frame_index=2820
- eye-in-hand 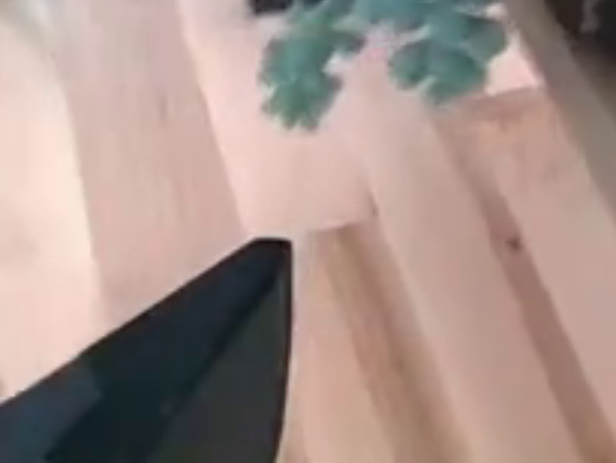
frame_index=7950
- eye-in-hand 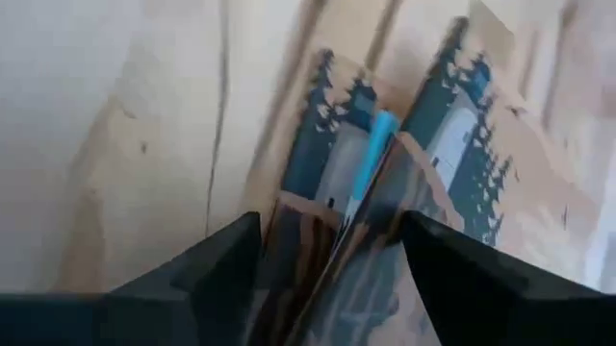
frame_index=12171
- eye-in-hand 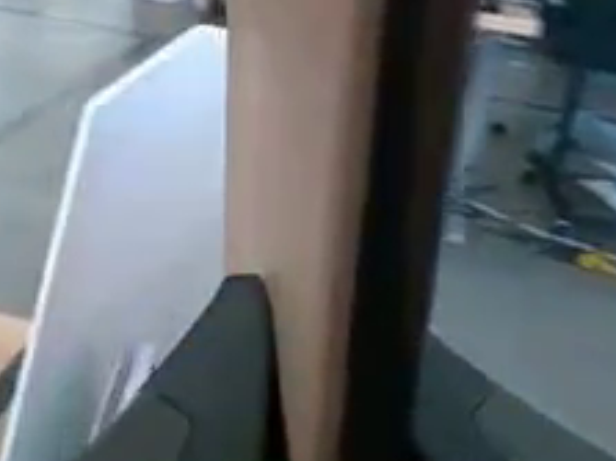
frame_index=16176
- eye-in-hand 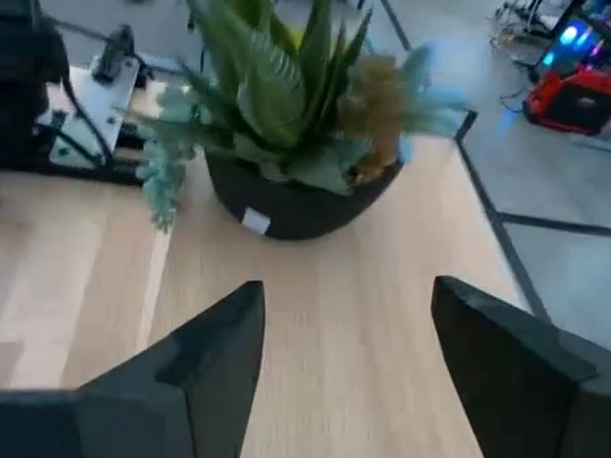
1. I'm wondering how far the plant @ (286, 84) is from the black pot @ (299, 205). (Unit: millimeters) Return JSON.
{"answer_mm": 56}
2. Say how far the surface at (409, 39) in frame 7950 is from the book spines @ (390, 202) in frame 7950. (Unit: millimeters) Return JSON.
{"answer_mm": 76}
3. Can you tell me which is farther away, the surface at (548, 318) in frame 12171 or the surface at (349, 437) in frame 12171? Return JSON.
{"answer": "surface at (548, 318) in frame 12171"}
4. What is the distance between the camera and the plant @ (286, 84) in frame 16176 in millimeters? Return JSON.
{"answer_mm": 175}
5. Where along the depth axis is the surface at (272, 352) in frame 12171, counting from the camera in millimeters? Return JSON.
{"answer_mm": 83}
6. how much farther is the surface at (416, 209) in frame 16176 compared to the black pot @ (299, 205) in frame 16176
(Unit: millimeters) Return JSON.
{"answer_mm": 64}
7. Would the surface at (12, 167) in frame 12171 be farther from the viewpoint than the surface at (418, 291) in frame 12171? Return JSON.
{"answer": true}
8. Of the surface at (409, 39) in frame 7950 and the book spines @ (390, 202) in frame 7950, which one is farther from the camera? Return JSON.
{"answer": "surface at (409, 39) in frame 7950"}
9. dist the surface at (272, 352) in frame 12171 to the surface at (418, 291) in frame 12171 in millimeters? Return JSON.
{"answer_mm": 23}
